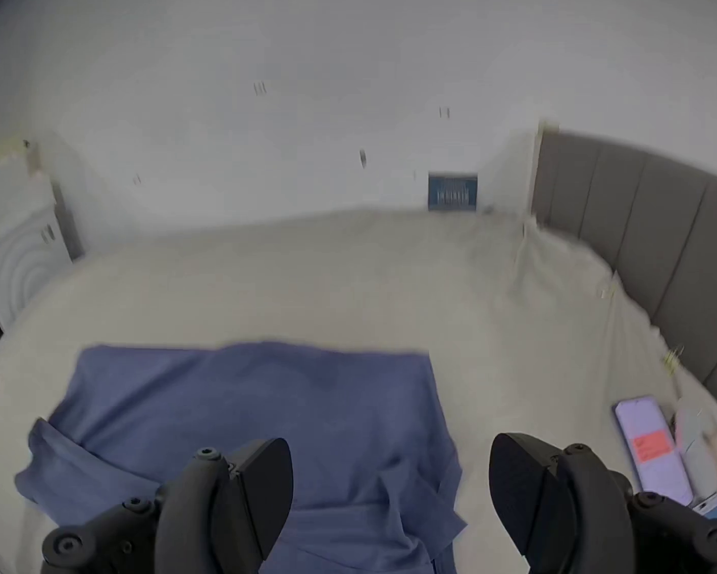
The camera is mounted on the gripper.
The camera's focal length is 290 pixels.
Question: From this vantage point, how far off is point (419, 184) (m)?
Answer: 0.952 meters.

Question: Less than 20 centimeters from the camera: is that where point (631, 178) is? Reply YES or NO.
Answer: NO.

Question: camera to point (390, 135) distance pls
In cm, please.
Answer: 87.7 centimeters.

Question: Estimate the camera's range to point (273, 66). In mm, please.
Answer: 771 millimeters.

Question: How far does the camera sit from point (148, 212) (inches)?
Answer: 41.5 inches.

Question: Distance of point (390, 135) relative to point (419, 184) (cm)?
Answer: 19.6 centimeters.

